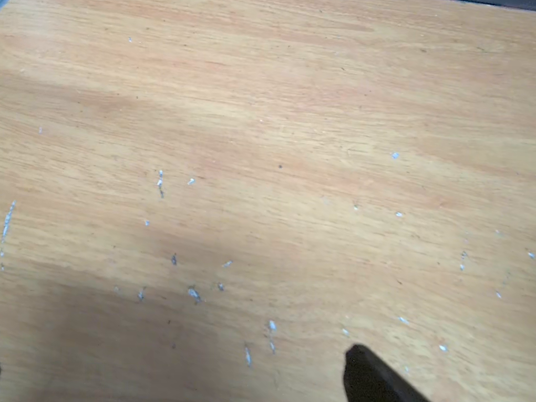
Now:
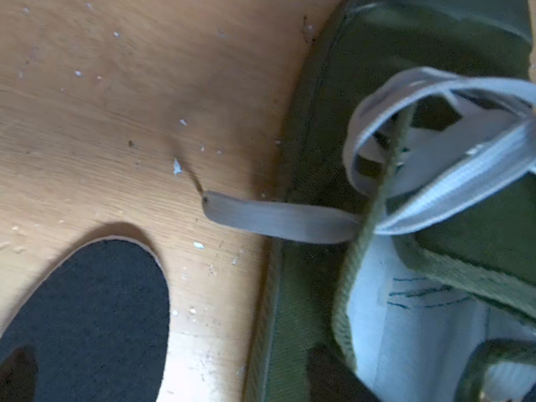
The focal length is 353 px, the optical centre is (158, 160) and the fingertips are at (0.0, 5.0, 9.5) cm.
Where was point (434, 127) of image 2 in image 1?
out of view
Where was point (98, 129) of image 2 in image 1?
out of view
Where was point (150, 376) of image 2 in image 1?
out of view
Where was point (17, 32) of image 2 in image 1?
[343, 358]
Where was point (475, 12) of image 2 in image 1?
out of view
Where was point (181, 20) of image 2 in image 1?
[497, 323]
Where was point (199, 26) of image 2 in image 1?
[519, 328]
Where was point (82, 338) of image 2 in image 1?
out of view
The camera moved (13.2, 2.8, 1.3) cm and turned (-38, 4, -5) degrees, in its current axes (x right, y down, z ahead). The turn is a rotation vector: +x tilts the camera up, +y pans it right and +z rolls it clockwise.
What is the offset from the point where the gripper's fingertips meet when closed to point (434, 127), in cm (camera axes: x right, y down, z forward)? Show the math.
In image 1: out of view, so can't triangulate
Depth ≈ 13.3 cm
Right of the camera = (x − centre x) × depth / focal length = (434 − 158) × 13.3 / 353 = 10.4 cm
Down from the camera = (y − centre y) × depth / focal length = (127 − 160) × 13.3 / 353 = -1.2 cm
Offset = (right, down, depth) − fingertips = (10.4, -1.2, 13.3) − (0.0, 5.0, 9.5) = (10.4, -6.2, 3.8) cm
Is that point where the fingertips would close? no
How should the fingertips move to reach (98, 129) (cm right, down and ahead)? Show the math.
In image 1: out of view, so can't triangulate
Depth ≈ 16.9 cm
Right of the camera = (x − centre x) × depth / focal length = (98 − 158) × 16.9 / 353 = -2.9 cm
Down from the camera = (y − centre y) × depth / focal length = (129 − 160) × 16.9 / 353 = -1.5 cm
Offset = (right, down, depth) − fingertips = (-2.9, -1.5, 16.9) − (0.0, 5.0, 9.5) = (-2.9, -6.5, 7.4) cm
Is that point where the fingertips would close? no
